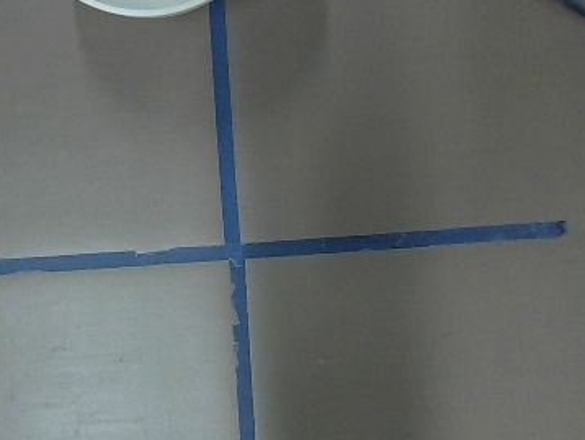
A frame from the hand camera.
* **the point at (525,408) camera distance:** 49.8 centimetres
* **viewer distance to the point at (559,345):** 49.8 centimetres
* **range to the point at (291,260):** 48.7 centimetres
* **measured depth of the point at (129,287):** 47.9 centimetres
